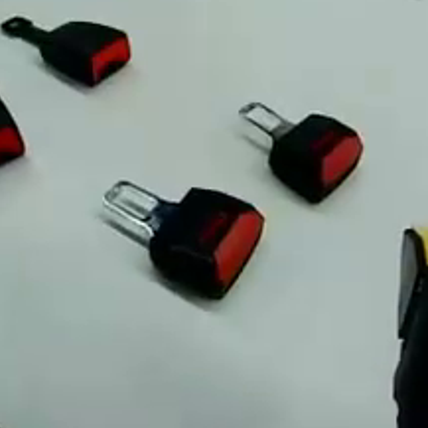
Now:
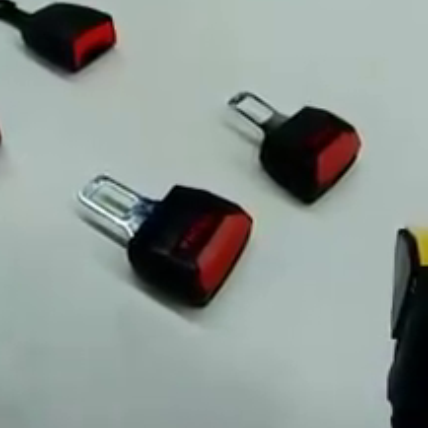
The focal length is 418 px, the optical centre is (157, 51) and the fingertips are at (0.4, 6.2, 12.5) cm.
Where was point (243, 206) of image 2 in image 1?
[255, 205]
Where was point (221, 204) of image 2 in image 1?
[235, 203]
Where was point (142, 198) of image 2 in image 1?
[161, 200]
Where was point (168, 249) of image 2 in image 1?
[187, 246]
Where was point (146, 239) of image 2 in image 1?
[166, 238]
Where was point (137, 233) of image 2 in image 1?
[157, 233]
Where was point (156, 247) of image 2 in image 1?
[175, 245]
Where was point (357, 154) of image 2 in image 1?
[360, 157]
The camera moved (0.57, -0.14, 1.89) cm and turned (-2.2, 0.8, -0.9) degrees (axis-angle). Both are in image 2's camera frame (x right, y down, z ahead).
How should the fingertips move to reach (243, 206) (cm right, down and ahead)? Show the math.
Match in image 1: (255, 205)
Lens distortion: too large to triangulate
Estimated depth ≈ 22.1 cm
Right of the camera ≈ 4.8 cm
Down from the camera ≈ 8.7 cm
Offset = (right, down, depth) − fingertips = (4.8, 8.7, 22.1) − (0.4, 6.2, 12.5) = (4.4, 2.5, 9.6) cm
Between the fingers? no
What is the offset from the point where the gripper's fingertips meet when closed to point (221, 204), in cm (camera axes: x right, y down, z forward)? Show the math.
Match in image 1: (235, 203)
Lens distortion: too large to triangulate
Estimated depth ≈ 18.9 cm
Right of the camera ≈ 3.1 cm
Down from the camera ≈ 7.3 cm
Offset = (right, down, depth) − fingertips = (3.1, 7.3, 18.9) − (0.4, 6.2, 12.5) = (2.7, 1.1, 6.4) cm
Between the fingers? no
